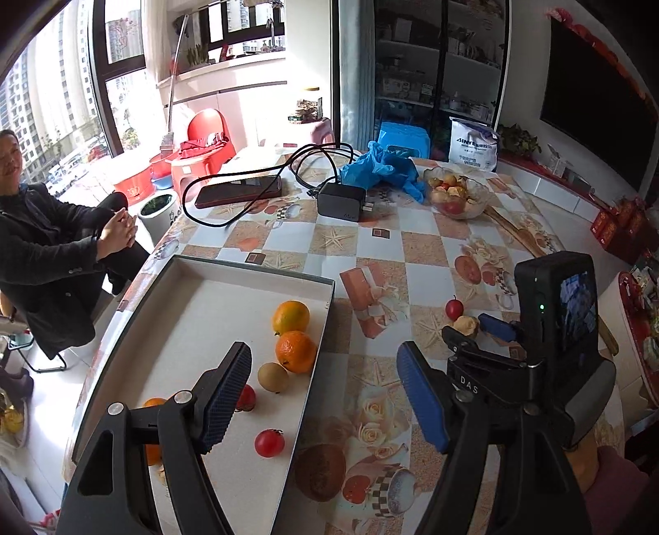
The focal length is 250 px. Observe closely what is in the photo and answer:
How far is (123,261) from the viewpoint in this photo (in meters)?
0.594

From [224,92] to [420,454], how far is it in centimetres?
198.6

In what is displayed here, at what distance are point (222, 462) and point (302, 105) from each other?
53.95 inches

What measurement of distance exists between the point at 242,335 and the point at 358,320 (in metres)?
0.119

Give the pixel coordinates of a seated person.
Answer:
(54, 247)

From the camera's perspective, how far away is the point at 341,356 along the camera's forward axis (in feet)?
0.758

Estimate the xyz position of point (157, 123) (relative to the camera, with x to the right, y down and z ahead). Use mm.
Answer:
(-1313, -1247, 1388)

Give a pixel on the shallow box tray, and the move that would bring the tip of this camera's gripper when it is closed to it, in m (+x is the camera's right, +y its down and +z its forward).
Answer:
(317, 350), offset (-0.004, 0.023, 0.076)

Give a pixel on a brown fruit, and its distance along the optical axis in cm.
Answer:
(273, 377), 19.4 cm

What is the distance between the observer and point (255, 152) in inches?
22.05

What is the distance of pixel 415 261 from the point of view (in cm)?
31.1

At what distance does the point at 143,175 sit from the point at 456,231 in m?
1.791

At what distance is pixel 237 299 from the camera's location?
273 mm

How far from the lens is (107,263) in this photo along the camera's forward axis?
531 mm

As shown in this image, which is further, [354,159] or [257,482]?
[354,159]

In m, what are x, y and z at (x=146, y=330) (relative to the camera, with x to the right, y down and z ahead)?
(-0.203, 0.057, 0.236)

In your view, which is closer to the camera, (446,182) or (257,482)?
(257,482)

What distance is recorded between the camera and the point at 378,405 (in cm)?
19.8

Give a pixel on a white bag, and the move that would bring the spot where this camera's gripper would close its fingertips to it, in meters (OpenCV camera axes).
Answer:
[474, 144], offset (0.950, -0.893, 1.086)

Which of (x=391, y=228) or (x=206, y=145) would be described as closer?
(x=391, y=228)

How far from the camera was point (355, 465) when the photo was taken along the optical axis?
16.4cm
